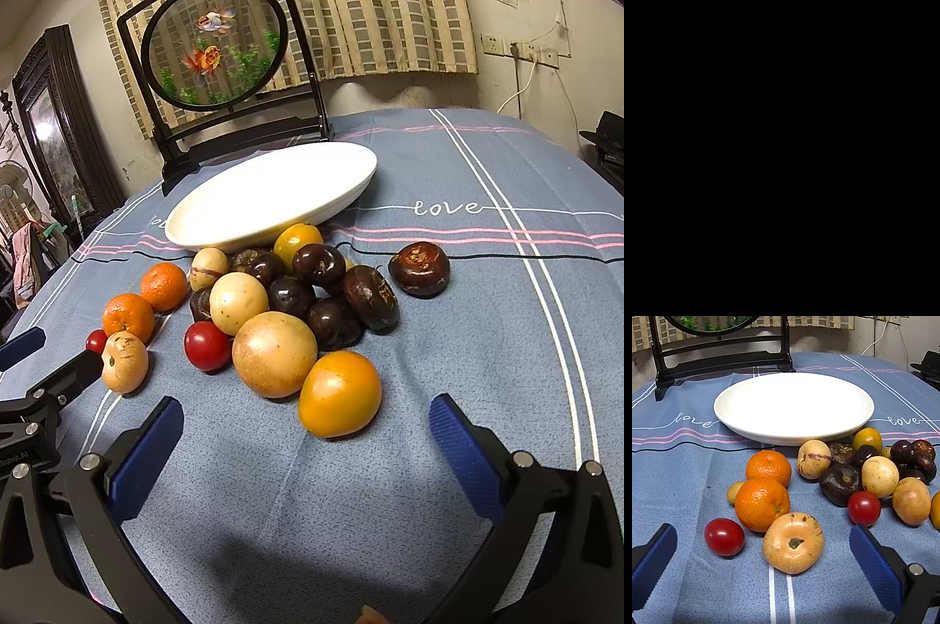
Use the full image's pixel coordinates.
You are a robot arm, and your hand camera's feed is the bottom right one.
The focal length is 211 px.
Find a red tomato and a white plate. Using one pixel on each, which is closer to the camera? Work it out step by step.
Red tomato: at (724, 536), depth ≈ 14.8 cm
White plate: at (793, 411), depth ≈ 33.7 cm
Depths: 14.8 < 33.7
Closer: red tomato
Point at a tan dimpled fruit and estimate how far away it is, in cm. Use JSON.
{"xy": [793, 543], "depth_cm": 14.0}
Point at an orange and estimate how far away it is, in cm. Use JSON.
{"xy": [762, 504], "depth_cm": 15.5}
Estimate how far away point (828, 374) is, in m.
0.487
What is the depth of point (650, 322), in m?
0.395
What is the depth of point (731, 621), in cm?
11.5
